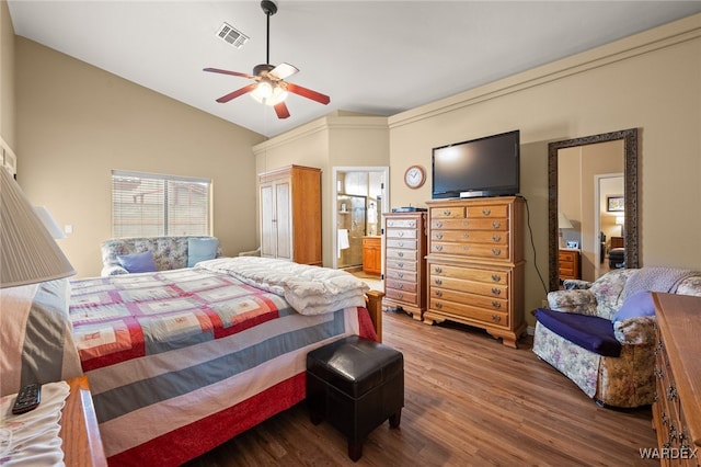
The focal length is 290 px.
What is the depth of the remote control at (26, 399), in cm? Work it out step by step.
Edges: (25, 386), (25, 413)
Physical span parallel to the image plane: about 8.0 cm
Span in the image = 413 - 386 = 27 px
Distance = focal length * physical span / span in the image = 290 * 8.0 / 27 = 85.9 cm
